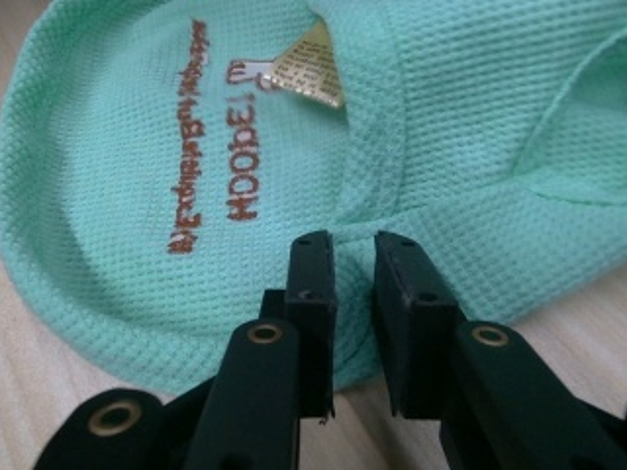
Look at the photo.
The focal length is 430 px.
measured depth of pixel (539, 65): 11.6 cm.
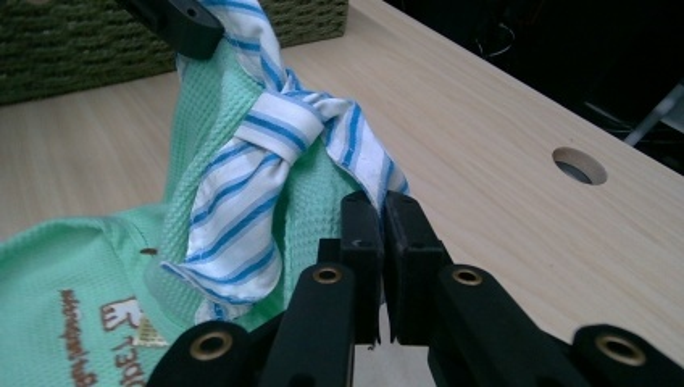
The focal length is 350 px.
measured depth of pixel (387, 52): 41.1 cm.
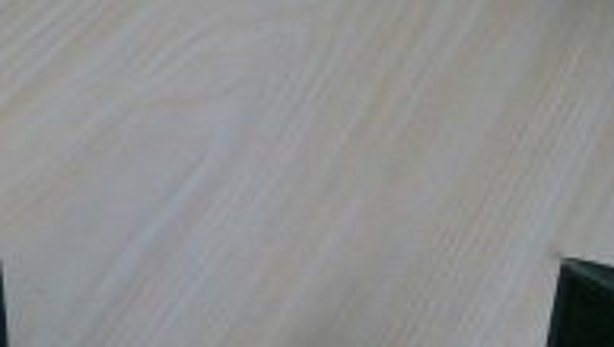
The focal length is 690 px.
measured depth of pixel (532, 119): 22.5 cm.
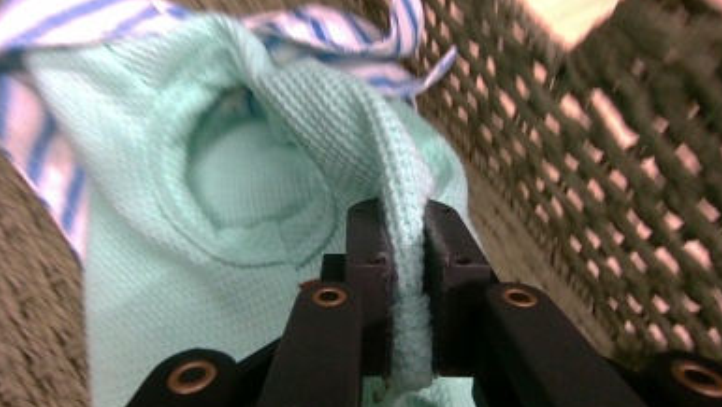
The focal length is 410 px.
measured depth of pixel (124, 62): 12.2 cm.
